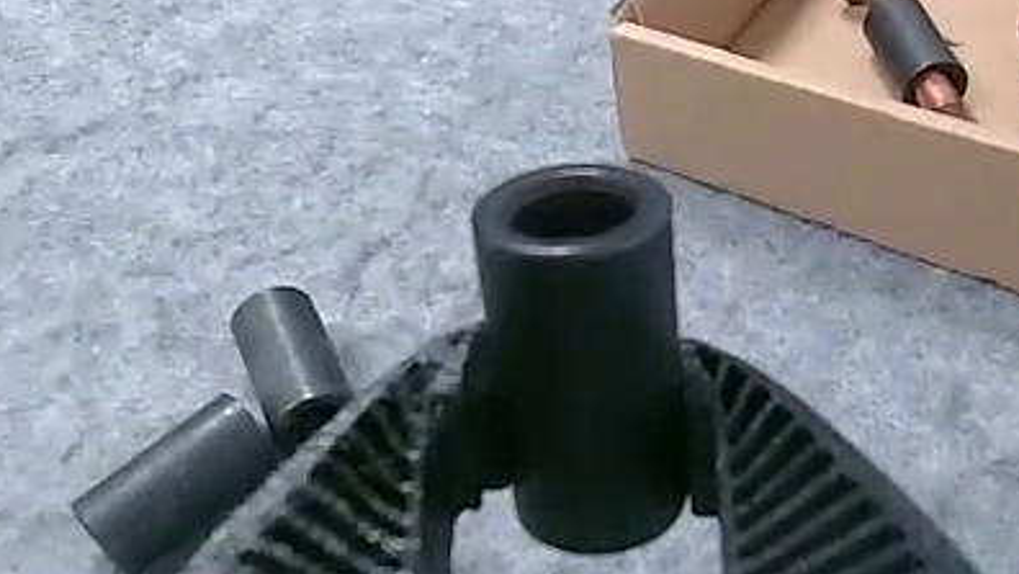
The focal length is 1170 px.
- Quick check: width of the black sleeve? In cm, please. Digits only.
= 2.1
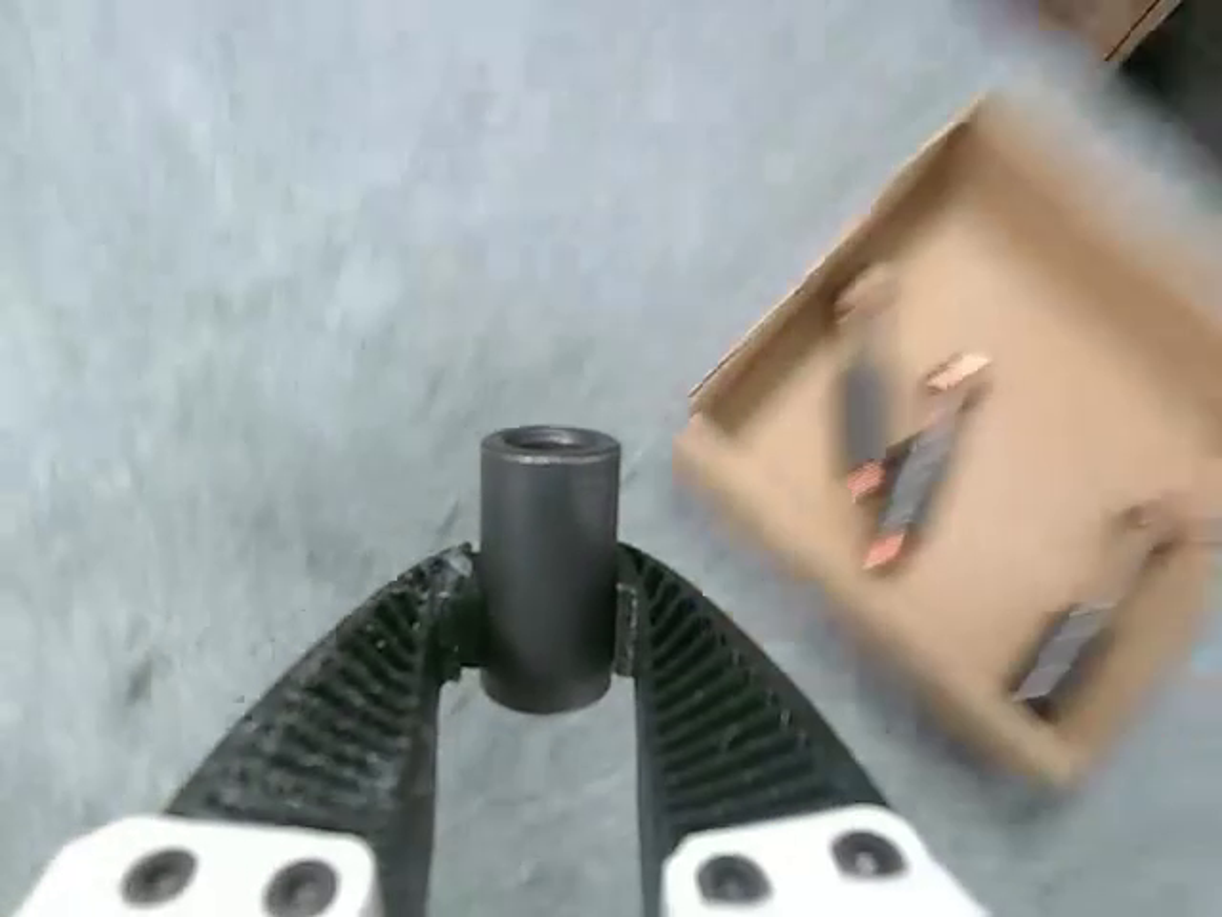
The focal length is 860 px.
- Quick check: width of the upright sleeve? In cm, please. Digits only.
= 2.0
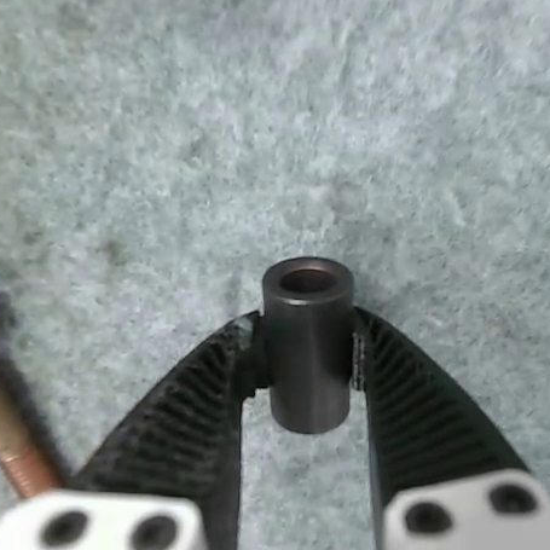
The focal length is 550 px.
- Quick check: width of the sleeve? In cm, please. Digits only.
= 1.9
